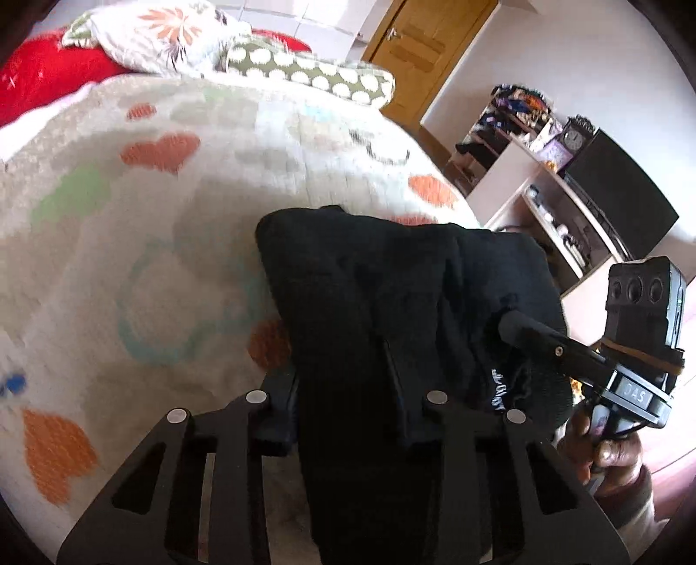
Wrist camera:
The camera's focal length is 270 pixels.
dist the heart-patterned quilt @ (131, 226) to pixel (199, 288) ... 0.083 m
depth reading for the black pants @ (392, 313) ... 0.141 m
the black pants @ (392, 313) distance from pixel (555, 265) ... 1.677 m
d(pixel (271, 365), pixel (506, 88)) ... 2.354 m
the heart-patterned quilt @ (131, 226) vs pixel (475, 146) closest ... the heart-patterned quilt @ (131, 226)
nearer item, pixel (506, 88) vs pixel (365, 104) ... pixel (365, 104)
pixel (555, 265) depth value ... 1.253 m
